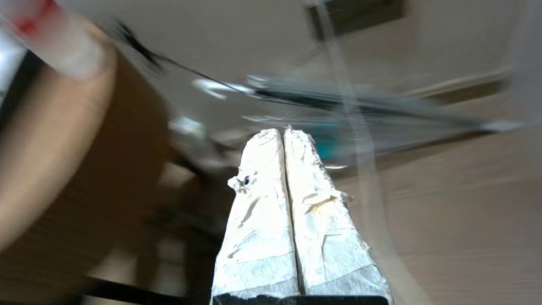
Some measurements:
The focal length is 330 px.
Between the surface at (520, 239) and the surface at (16, 171), the nearer to the camera turns out to be the surface at (16, 171).
The distance from the camera to the surface at (147, 41) is 654 millimeters.
Of the surface at (128, 148) and the surface at (252, 114), the more remote from the camera is the surface at (252, 114).
The surface at (139, 23) lies at roughly 617 millimeters from the camera.
